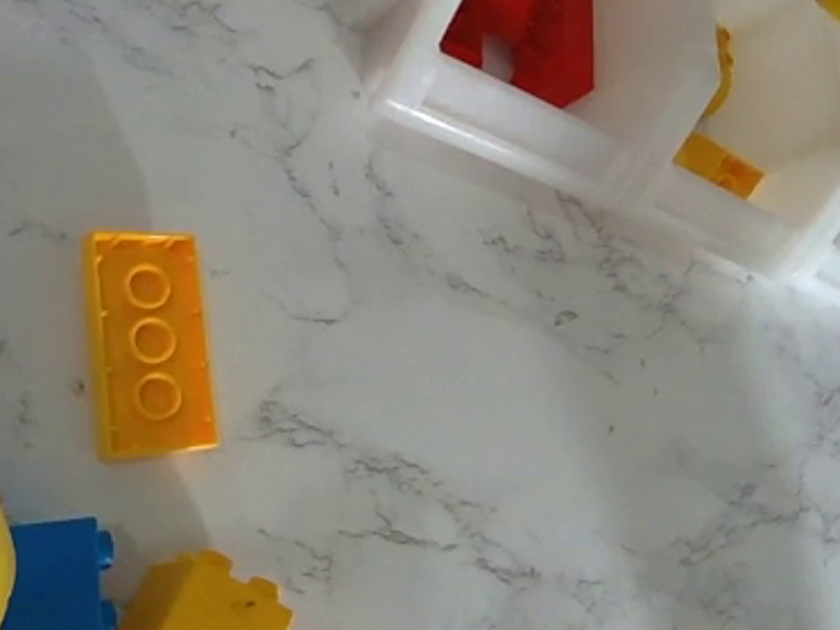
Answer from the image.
The yellow lego at pixel 146,302: how long, in cm? Digits only.
6.3
Which one is more distant from the lens: the yellow lego at pixel 146,302 or the red lego at pixel 553,60?
red lego
From this photo, how wide is the yellow lego at pixel 146,302, in cm? Digits only.
3.2
How far is it from the yellow lego at pixel 146,302 over to the red lego at pixel 553,60, in cm? Digits only.
20.6
